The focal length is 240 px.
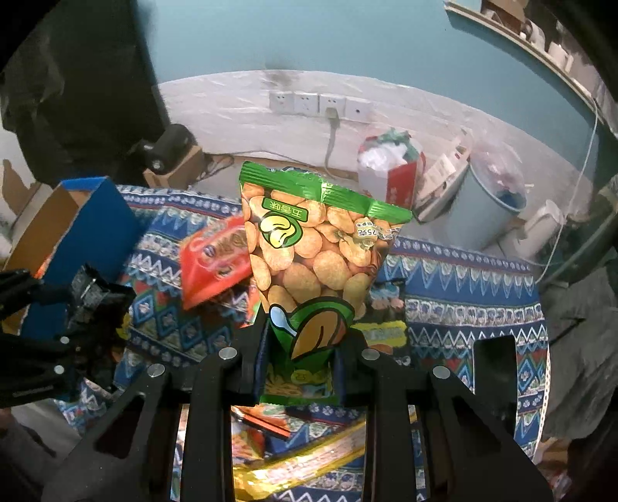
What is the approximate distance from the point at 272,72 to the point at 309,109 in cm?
18.2

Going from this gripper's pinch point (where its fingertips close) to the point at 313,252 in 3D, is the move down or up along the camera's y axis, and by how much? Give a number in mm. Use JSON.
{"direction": "up", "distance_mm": 36}

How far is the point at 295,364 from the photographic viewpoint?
87 mm

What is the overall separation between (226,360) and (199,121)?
3.376 ft

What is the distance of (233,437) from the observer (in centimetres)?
15.3

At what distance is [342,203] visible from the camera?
0.097 meters

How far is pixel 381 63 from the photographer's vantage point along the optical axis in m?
0.500

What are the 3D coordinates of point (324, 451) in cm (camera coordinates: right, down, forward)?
(2.2, 17.8, 15.4)

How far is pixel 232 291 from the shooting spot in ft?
0.890

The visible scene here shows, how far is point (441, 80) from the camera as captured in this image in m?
0.471

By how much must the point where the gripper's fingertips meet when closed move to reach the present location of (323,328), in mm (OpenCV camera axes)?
(8, -8, -47)

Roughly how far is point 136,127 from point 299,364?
1027 mm

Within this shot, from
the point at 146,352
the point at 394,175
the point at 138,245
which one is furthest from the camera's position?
the point at 394,175

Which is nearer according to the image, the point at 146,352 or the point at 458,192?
the point at 146,352

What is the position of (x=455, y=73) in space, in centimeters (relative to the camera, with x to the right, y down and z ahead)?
(45.2, -51.1, 43.2)

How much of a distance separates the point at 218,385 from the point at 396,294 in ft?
0.730

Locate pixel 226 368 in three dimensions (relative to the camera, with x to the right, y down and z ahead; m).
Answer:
(-0.024, 0.039, 0.069)

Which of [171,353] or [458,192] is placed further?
[458,192]

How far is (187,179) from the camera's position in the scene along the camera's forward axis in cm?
89.0

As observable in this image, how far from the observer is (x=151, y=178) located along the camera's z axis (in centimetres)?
82.4

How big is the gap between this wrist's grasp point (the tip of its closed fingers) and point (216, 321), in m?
0.162

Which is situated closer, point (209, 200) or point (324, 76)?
point (209, 200)

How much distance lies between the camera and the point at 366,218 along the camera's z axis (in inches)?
3.81

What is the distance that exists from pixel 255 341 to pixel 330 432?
0.194 m

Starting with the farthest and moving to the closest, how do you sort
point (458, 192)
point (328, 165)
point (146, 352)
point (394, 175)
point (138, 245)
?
point (328, 165) → point (458, 192) → point (394, 175) → point (138, 245) → point (146, 352)

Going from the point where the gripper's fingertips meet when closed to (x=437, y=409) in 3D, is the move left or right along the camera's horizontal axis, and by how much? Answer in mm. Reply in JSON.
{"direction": "right", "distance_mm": 38}

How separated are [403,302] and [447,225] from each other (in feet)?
2.196
